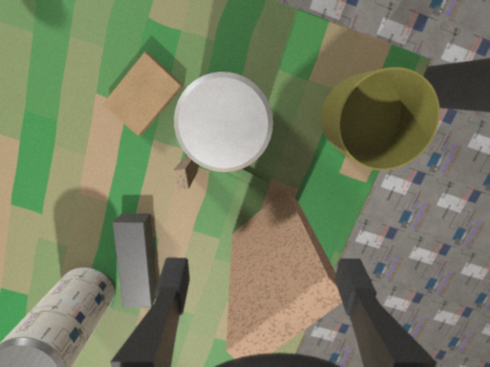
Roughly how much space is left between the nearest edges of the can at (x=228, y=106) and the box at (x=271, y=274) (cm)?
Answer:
6.9
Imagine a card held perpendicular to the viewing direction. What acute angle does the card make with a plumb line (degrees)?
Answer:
74
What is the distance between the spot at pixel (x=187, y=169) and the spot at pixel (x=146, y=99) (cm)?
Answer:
8.4
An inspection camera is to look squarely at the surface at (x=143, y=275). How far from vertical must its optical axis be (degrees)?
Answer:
0
